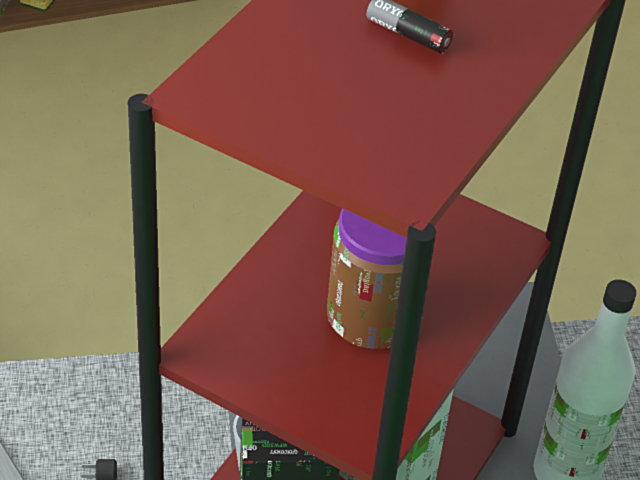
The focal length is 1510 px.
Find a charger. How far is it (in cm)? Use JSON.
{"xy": [102, 469], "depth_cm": 163.8}
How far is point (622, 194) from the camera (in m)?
3.31
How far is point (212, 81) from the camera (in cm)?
116.6
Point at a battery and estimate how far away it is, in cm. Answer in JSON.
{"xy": [410, 24], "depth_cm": 120.1}
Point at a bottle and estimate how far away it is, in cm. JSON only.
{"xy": [589, 394], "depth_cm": 154.5}
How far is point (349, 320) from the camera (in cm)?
136.5
